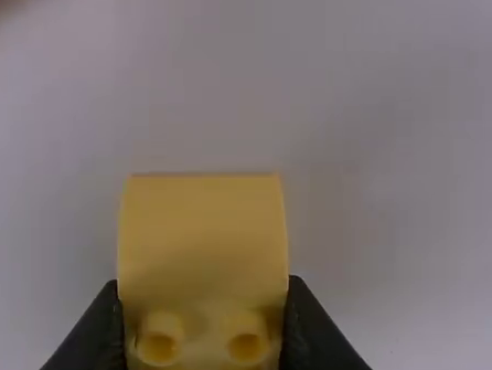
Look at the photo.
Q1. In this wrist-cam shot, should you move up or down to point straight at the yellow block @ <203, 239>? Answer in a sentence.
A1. Judging by the wrist camera, the tool tip reaches alignment with the yellow block @ <203, 239> by moving up.

